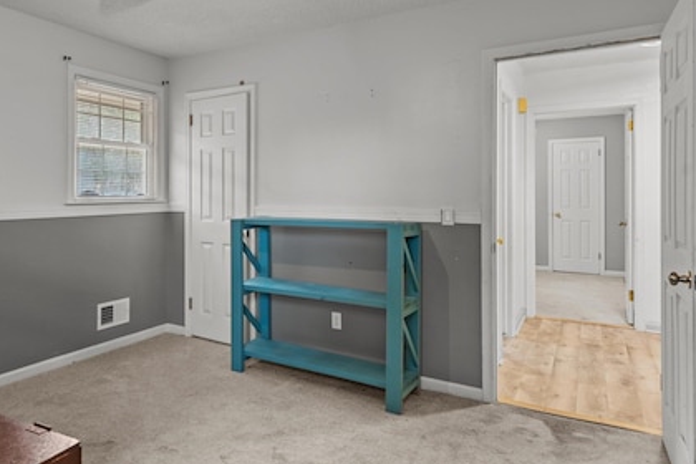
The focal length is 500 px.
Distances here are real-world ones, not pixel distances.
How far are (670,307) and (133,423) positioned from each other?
2765 mm

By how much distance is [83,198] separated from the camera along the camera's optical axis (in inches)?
142

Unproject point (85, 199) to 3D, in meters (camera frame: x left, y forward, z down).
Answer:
(2.03, 3.61, -0.25)

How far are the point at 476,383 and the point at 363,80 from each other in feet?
7.04

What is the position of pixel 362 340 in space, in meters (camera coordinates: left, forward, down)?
(-0.08, 3.66, 0.76)

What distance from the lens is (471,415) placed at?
310 cm

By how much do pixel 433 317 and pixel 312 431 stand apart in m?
1.14

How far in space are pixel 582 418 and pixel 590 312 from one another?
2.99 m

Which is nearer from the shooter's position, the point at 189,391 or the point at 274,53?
the point at 189,391

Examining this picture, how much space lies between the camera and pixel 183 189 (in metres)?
4.32

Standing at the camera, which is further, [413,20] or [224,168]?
[224,168]

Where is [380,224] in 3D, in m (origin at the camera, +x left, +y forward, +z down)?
(-0.18, 3.16, -0.05)

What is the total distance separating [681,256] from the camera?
2.29 meters

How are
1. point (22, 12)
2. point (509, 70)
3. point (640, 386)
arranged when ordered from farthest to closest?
point (509, 70) > point (640, 386) > point (22, 12)

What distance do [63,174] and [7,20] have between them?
110 cm

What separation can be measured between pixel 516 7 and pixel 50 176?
3304mm

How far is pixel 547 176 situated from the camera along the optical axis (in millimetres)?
8512

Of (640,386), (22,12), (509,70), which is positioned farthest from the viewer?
(509,70)

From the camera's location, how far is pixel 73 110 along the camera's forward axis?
3468mm

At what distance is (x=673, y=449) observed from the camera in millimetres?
2571

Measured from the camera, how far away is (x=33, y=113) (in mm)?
3200

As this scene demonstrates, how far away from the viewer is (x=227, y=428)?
2727 mm

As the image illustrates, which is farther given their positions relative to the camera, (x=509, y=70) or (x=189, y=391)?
(x=509, y=70)
